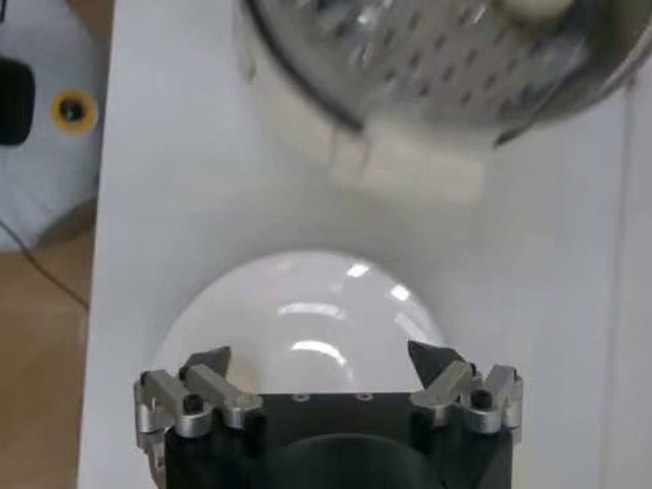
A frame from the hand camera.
What is the depth value of the steamer located at (458, 79), in centimetres? 33.6 cm
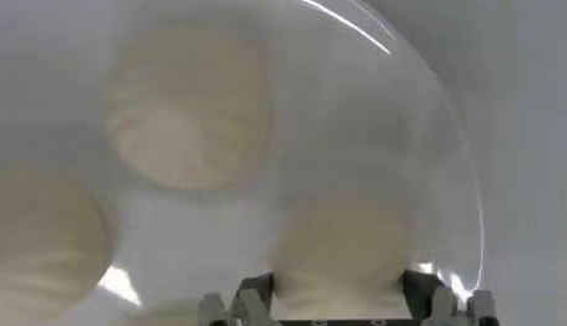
What is the depth value of the plate located at (442, 138), in centimetres? 22.5 cm
